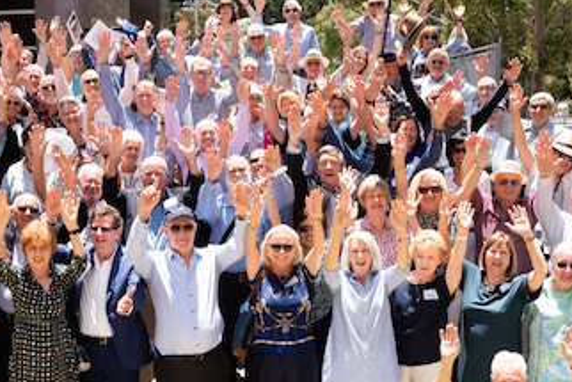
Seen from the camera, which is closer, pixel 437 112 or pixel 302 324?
pixel 302 324

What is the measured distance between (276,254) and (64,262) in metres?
1.45

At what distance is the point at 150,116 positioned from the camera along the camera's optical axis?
8.28 meters

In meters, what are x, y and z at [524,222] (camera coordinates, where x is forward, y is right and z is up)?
(5.70, 1.60, -0.22)

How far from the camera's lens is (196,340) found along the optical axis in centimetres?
551

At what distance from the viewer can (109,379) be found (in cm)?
560

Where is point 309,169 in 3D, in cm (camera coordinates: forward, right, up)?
(706, 20, 18)

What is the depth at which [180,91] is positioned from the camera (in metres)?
9.06

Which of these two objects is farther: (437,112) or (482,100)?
(482,100)

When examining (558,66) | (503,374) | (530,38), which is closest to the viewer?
(503,374)

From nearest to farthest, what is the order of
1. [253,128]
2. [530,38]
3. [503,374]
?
1. [503,374]
2. [253,128]
3. [530,38]

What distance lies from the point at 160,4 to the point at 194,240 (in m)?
20.7

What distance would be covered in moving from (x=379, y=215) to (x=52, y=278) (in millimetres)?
2397

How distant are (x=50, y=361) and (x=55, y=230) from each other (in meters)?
1.01

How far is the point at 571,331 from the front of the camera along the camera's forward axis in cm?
481

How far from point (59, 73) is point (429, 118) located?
144 inches

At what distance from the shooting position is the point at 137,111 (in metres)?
8.46

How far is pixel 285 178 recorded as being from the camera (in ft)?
21.9

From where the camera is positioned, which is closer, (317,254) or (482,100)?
(317,254)

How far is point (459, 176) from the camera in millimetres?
7288

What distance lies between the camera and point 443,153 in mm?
7478

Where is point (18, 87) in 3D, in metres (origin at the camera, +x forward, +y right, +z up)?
(7.55, -2.46, 0.95)

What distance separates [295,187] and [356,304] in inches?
62.1
